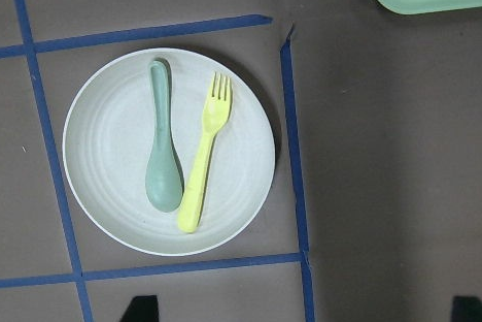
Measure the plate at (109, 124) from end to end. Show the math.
Real span ≈ 20.4 cm
Edge pixels: (63, 152), (274, 152)
Span in pixels = 274 − 63 = 211 px
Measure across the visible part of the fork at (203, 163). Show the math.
Real span ≈ 16.3 cm
Edge pixels: (187, 232), (225, 76)
Span in pixels = √((225 − 187)² + (232 − 76)²) = 161 px
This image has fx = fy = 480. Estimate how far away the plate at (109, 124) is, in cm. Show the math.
Depth = focal length × real span ÷ span in pixels = 480 × 20.4 ÷ 211 = 46.4 cm
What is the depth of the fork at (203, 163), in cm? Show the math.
Depth = focal length × real span ÷ span in pixels = 480 × 16.3 ÷ 161 = 48.6 cm
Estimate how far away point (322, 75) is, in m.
0.46
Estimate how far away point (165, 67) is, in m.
0.45
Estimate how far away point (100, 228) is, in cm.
50.6
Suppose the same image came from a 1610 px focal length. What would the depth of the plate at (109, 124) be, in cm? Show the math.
Depth = focal length × real span ÷ span in pixels = 1610 × 20.4 ÷ 211 = 155.7 cm
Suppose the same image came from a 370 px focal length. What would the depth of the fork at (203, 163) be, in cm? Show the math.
Depth = focal length × real span ÷ span in pixels = 370 × 16.3 ÷ 161 = 37.5 cm
